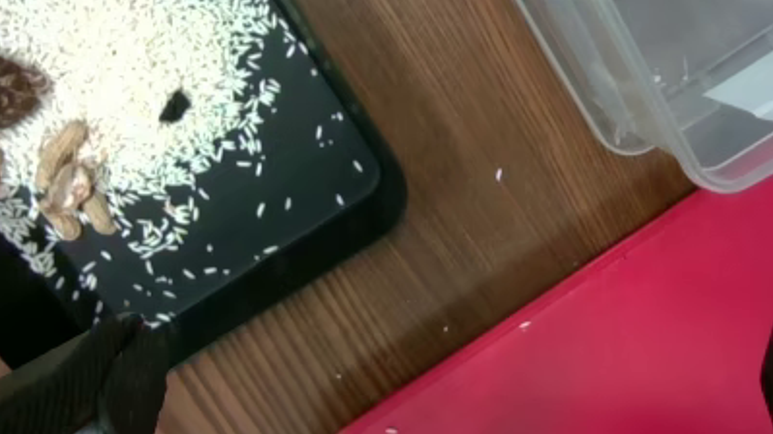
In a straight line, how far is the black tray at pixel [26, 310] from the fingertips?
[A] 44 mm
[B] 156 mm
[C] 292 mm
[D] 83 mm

[C]

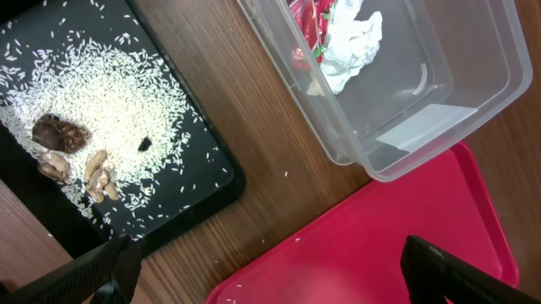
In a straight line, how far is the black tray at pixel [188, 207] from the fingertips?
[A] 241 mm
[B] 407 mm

[A]

